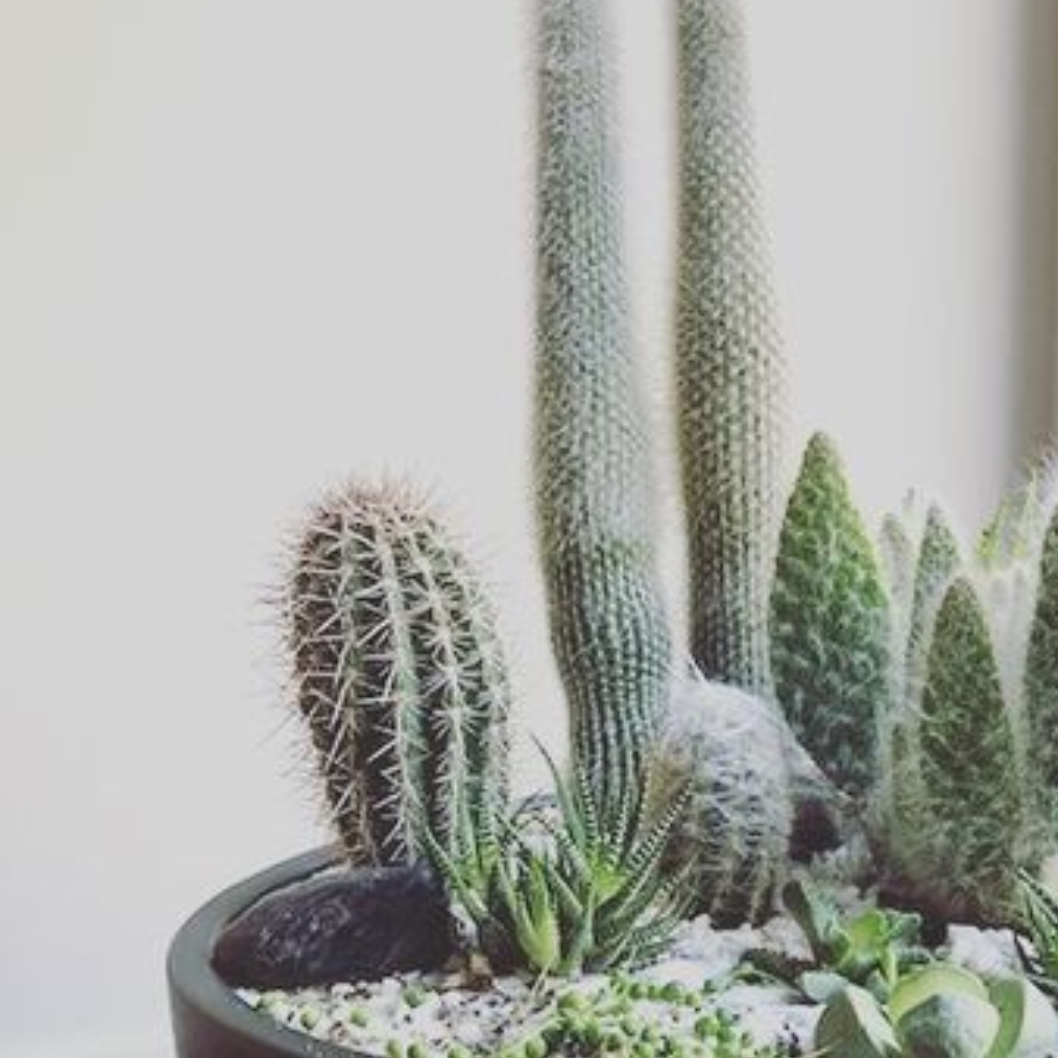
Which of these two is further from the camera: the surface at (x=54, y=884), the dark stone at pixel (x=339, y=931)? the surface at (x=54, y=884)
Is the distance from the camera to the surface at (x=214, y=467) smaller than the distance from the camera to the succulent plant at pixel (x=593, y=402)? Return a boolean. false
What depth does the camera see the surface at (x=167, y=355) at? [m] 1.449 m
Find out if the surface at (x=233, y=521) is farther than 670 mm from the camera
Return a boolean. true
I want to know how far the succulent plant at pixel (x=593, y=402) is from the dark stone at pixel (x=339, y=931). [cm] 24.4 cm
